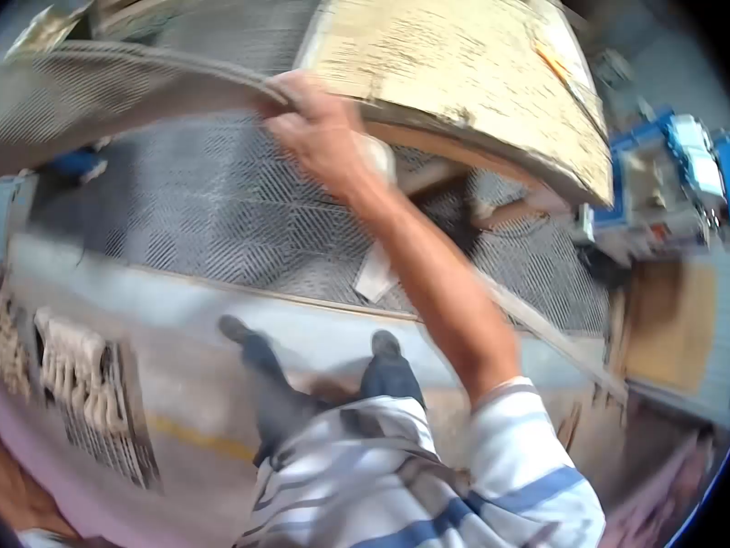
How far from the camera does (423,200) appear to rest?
1.267m

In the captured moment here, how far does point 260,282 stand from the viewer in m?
1.192

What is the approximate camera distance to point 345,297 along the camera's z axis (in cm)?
123.5

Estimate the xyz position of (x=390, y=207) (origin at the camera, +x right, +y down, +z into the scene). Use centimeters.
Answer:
(2.2, -5.6, 23.2)

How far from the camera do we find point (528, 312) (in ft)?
4.190

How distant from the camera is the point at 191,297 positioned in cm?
111.6

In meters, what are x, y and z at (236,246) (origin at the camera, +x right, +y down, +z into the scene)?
(-0.581, -0.128, 1.169)

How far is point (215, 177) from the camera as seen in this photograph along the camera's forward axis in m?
1.157

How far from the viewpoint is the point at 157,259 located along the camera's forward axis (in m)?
1.127

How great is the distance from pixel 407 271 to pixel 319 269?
3.273 feet

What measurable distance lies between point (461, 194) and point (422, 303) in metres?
1.167

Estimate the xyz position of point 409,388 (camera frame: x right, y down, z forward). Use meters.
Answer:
(0.109, 0.269, 0.619)

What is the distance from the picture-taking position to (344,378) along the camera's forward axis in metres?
0.903

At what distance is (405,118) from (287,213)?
83.2 cm

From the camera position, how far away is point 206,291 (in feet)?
3.731
